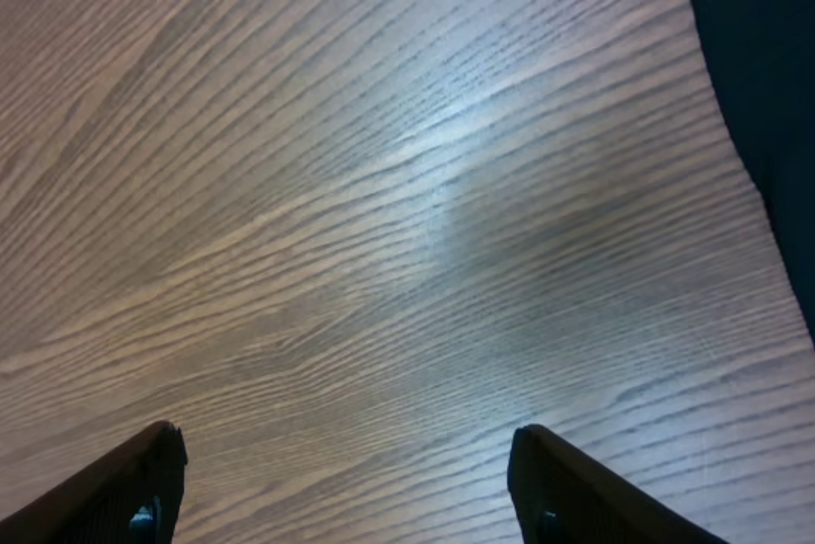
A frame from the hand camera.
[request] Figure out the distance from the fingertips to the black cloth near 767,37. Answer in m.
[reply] 0.230
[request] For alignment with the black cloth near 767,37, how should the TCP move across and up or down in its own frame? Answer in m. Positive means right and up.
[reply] [0.165, 0.075]
